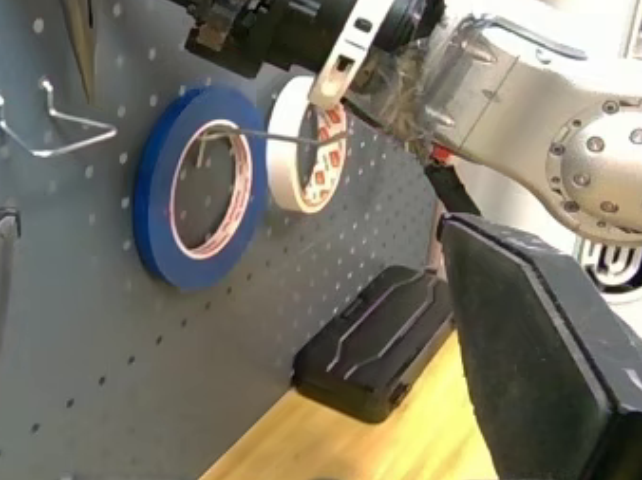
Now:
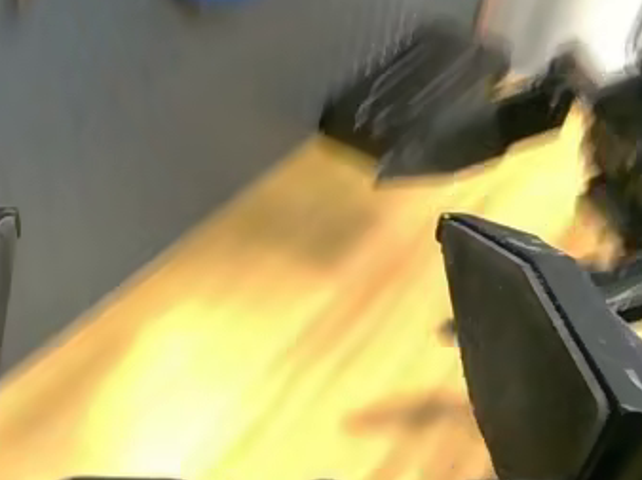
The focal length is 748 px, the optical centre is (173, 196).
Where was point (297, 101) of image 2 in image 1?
[270, 359]
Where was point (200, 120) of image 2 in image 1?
[179, 389]
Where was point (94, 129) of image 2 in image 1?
[80, 410]
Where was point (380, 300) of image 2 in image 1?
out of view
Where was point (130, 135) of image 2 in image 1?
[114, 411]
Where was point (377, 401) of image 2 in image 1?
out of view
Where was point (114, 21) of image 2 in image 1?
[101, 311]
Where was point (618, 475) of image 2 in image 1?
on the gripper
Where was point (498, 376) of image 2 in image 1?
on the gripper
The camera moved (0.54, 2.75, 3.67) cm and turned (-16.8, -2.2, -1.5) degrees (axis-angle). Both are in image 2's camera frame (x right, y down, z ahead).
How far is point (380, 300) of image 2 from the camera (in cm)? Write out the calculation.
In image 1: out of view, so can't triangulate
Depth ≈ 45.2 cm
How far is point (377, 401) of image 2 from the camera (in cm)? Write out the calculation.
In image 1: out of view, so can't triangulate
Depth ≈ 39.6 cm
